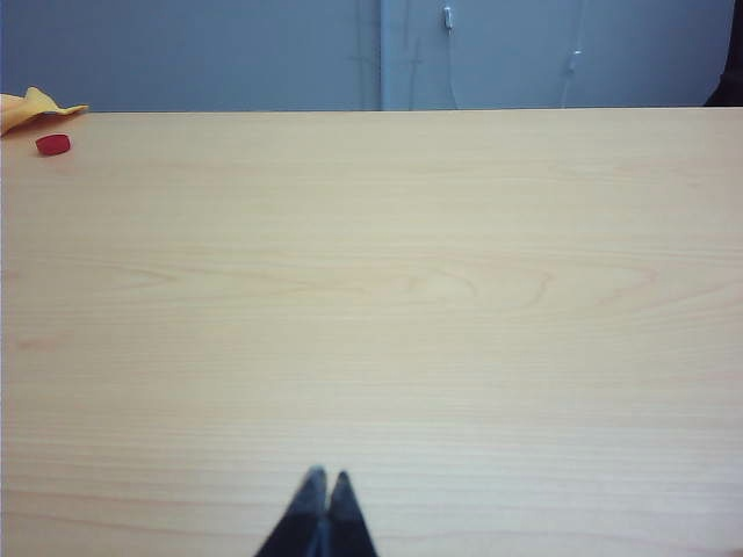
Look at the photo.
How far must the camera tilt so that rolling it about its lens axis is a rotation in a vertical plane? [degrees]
35°.
